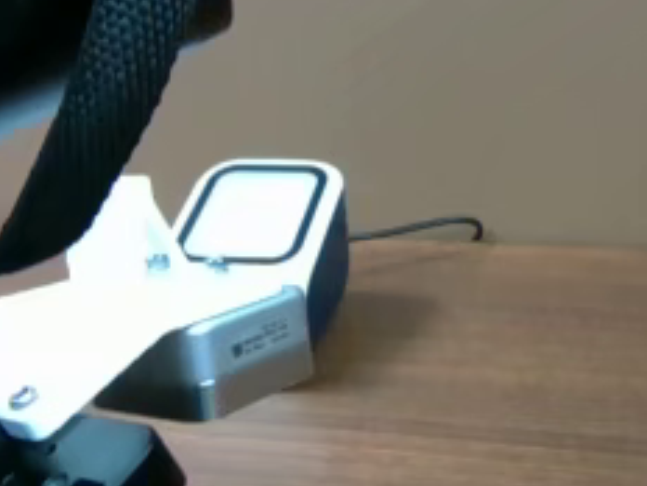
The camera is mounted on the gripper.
1. I need to know if point (564, 330) is closer than 26 cm to the camera.
no
2. I need to know if point (324, 168) is closer than 20 cm to the camera.
no
3. I need to know if point (68, 93) is closer than 7.2 cm to the camera.
no
4. I need to know if point (637, 222) is closer than 40 cm to the camera.
no
